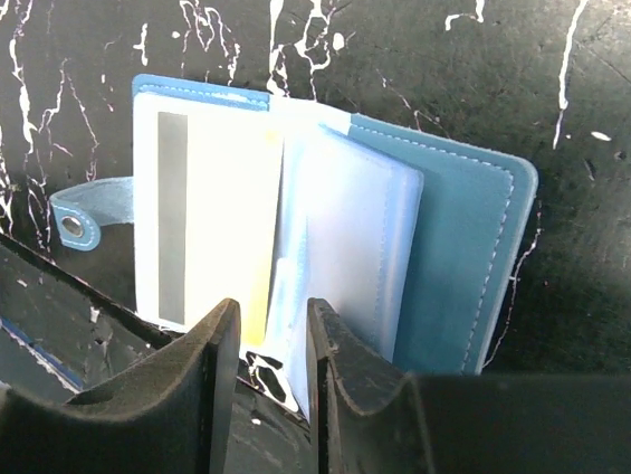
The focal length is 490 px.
Let me know the depth of pixel (34, 248). Report lengths in inches.

11.3

Could you tell me how far apart pixel (478, 424) and pixel (177, 399) really are, in inches?

2.1

Not the pixel distance, the real one: how far is pixel (605, 229) from pixel (233, 176), in inches?

4.5

How far apart, point to point, are pixel (619, 106) and pixel (231, 449), in inches?

8.4

Of pixel (478, 424) and pixel (619, 106), which has the smaller depth?

pixel (478, 424)

Tell me the distance from the camera to pixel (177, 399). Report lengths in inches.

2.8

